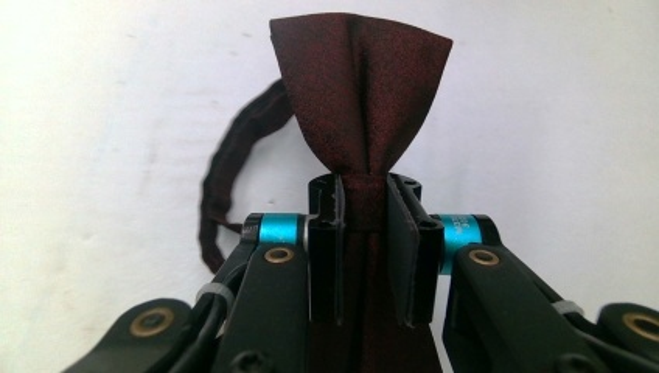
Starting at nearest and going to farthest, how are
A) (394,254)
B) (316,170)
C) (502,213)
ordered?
(394,254)
(502,213)
(316,170)

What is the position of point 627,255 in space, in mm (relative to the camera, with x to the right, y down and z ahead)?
(118, 28, 133)

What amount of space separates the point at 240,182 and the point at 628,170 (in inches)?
7.03

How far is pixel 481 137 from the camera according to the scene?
16.0 centimetres

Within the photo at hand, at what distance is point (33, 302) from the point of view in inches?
7.10

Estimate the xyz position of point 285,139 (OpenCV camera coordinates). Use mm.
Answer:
(-24, -25, 180)

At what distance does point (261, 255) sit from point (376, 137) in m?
0.05

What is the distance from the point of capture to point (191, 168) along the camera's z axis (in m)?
0.19

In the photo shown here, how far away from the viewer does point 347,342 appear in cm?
8.7

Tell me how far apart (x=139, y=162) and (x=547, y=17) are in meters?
0.24

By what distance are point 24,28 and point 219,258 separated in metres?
0.26

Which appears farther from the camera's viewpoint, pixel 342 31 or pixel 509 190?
pixel 509 190

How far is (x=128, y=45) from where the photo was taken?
0.23 m

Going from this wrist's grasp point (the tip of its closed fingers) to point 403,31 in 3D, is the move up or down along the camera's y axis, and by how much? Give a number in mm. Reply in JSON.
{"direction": "up", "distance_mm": 49}

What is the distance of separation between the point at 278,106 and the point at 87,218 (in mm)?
127

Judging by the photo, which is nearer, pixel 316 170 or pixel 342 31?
pixel 342 31

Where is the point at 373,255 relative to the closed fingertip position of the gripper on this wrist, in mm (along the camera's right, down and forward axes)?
(2, 12, -21)

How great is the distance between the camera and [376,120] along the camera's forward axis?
0.307 ft

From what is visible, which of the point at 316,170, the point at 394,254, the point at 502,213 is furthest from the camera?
the point at 316,170

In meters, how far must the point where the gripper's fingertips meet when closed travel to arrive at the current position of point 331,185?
0.02

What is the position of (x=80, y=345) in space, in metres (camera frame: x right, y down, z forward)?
(-0.125, 0.080, 0.167)

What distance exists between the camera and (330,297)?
81mm

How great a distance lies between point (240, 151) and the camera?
0.604ft

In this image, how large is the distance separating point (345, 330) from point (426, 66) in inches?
2.91

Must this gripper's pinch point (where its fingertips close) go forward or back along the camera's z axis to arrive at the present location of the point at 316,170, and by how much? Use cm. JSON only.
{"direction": "forward", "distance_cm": 5.7}

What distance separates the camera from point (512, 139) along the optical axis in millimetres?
157
